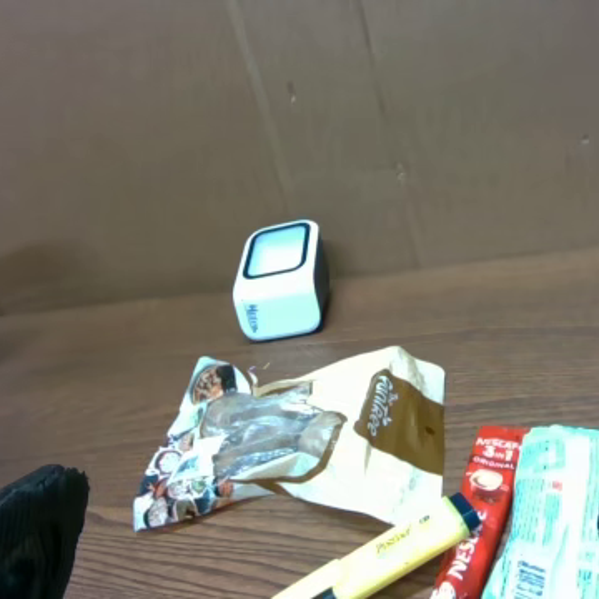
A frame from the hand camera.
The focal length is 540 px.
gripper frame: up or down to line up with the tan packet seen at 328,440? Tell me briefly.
Go down.
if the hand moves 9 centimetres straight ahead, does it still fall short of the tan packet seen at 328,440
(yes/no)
Yes.
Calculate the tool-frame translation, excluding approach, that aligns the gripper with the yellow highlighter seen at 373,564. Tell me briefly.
It's 0.014 metres right and 0.166 metres down.
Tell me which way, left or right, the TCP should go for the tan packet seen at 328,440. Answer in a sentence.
The side of the gripper that the tan packet seen at 328,440 is on is the left.
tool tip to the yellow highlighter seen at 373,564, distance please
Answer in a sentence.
The separation between the fingertips and the yellow highlighter seen at 373,564 measures 0.205 metres.
